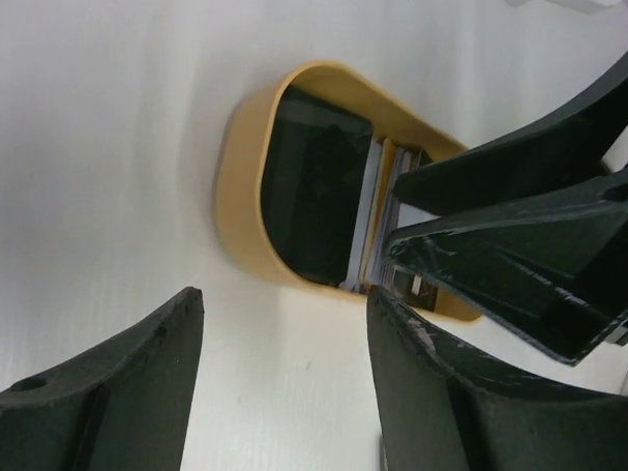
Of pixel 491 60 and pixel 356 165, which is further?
pixel 491 60

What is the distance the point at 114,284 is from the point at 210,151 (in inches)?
2.89

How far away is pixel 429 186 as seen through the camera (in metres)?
0.218

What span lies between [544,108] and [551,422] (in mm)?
455

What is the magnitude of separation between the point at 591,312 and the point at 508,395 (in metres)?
0.124

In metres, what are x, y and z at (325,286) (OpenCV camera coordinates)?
(0.005, 0.024, 0.212)

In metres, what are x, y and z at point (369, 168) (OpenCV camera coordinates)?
(0.029, -0.036, 0.242)

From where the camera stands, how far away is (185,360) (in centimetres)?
11.8

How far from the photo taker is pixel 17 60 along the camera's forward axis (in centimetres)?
15.6

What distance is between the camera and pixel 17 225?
0.509 feet

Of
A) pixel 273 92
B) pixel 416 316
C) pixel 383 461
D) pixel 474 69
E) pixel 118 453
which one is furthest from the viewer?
pixel 474 69

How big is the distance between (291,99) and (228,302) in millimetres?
100

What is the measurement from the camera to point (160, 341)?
0.095m

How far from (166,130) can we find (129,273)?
64mm

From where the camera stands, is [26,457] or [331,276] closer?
[26,457]

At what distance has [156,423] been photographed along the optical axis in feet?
0.299

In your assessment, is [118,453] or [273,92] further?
[273,92]

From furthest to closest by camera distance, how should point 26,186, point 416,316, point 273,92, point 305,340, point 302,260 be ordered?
1. point 305,340
2. point 302,260
3. point 273,92
4. point 26,186
5. point 416,316

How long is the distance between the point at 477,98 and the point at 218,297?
0.264m

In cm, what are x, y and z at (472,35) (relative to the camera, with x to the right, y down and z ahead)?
(12.2, -15.4, 35.2)

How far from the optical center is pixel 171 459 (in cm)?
10.2

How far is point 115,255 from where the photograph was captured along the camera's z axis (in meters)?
0.177

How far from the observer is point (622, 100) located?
0.185m
